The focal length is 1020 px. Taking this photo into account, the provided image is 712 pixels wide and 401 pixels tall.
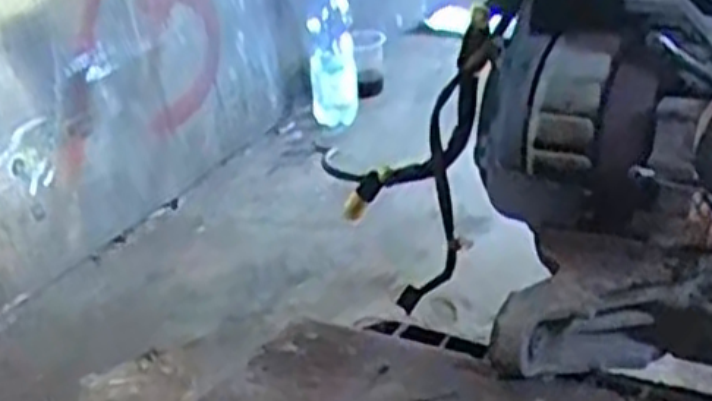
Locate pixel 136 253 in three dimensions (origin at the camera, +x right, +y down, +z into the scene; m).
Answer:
(-0.275, 0.067, 1.277)

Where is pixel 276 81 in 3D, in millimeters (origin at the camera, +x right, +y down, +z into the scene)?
(-115, -172, 1471)

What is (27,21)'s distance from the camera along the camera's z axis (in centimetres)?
103.2

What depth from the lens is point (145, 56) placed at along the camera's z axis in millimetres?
1247

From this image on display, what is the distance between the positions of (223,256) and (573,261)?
73.4 cm

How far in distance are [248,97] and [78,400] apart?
1.740 feet

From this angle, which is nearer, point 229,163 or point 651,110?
point 651,110

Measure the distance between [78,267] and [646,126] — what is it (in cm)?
85.5

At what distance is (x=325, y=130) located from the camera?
1592 millimetres

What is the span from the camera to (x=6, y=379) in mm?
1125

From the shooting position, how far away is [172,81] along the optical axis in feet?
4.284

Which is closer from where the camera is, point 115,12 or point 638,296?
point 638,296

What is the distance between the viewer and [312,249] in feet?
4.204

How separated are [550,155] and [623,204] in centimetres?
5.3

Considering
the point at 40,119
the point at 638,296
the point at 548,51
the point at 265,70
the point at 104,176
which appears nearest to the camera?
the point at 638,296

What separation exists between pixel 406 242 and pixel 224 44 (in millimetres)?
375

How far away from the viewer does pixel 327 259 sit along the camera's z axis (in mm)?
1273

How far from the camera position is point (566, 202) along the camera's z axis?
603 mm

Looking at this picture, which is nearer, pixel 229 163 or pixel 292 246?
pixel 292 246

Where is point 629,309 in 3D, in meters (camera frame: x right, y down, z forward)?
(0.150, 0.060, 0.557)

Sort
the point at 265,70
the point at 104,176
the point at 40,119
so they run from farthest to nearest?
the point at 265,70
the point at 104,176
the point at 40,119

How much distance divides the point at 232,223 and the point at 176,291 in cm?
16.1

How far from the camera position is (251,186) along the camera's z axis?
1347 millimetres
